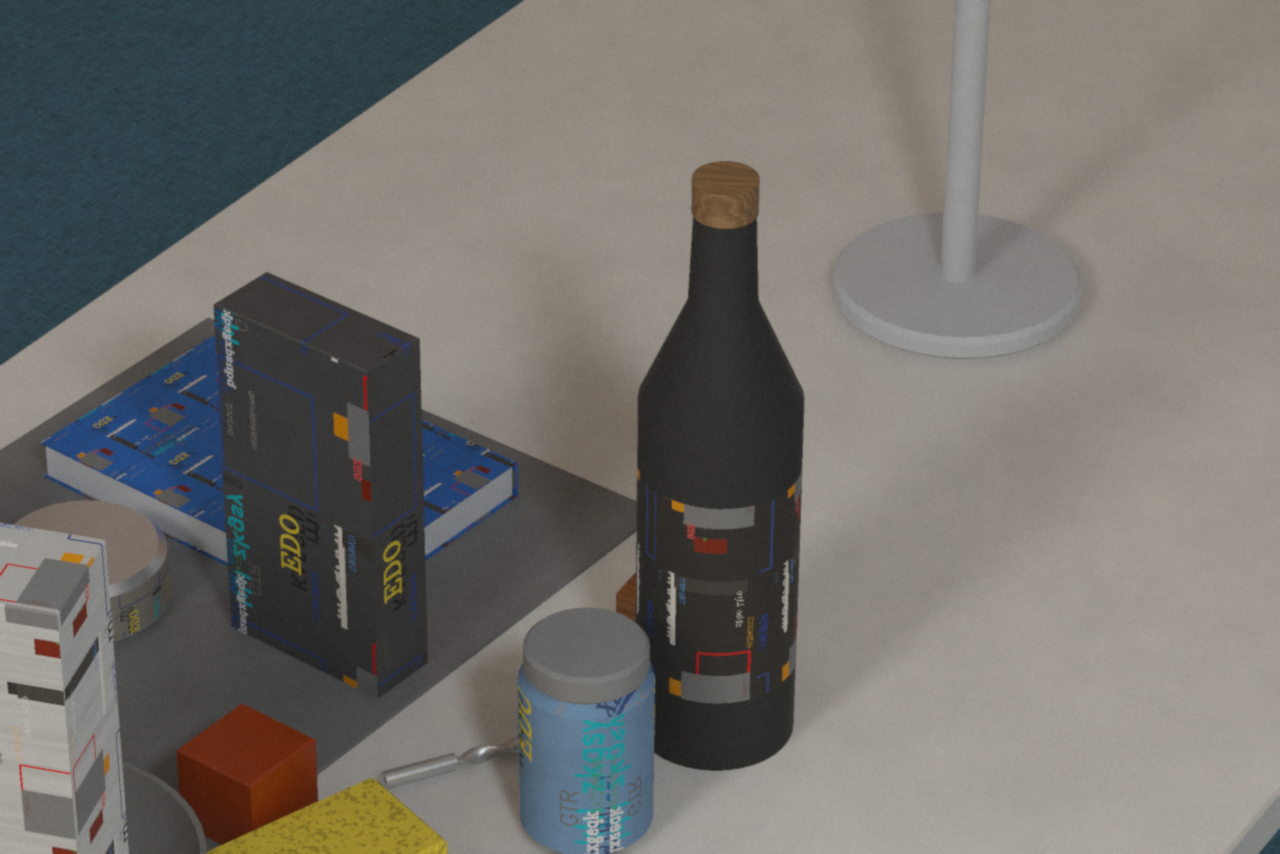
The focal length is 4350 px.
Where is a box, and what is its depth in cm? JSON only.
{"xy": [323, 482], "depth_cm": 204.2}
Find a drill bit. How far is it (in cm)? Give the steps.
Pixel: (444, 764)
Opposite edges: (381, 780), (517, 744)
Size in the image = sqrt((517 - 381)^2 + (780 - 744)^2) = 141 px
Physical size: about 6.9 cm
Depth = focal length * physical size / size in the image = 4350 * 6.9 / 141 = 212.9 cm
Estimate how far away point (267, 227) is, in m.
2.462
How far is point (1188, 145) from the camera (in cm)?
254.7
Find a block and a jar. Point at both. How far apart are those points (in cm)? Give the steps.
Block: at (246, 773), depth: about 197.0 cm
Jar: at (586, 732), depth: about 195.0 cm
Gap in the image plane: about 15.5 cm
Depth gap = 197.0 - 195.0 = 2.0 cm
Distance = sqrt(gap in the image plane^2 + depth gap^2) = sqrt(15.5^2 + 2.0^2) = 15.6 cm
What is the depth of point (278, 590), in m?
2.101
